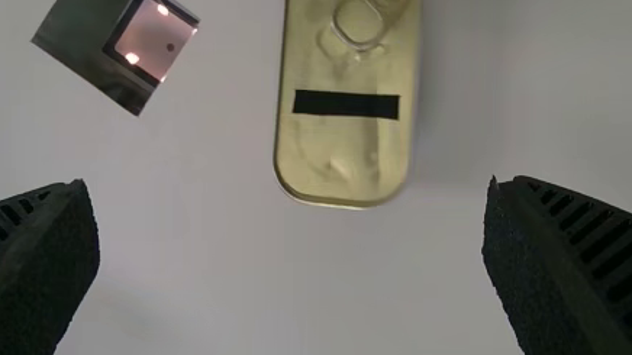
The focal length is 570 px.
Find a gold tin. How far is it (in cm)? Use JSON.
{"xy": [351, 42], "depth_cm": 22.2}
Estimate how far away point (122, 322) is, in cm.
29.2
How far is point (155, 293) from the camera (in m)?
0.29
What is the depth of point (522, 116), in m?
0.27
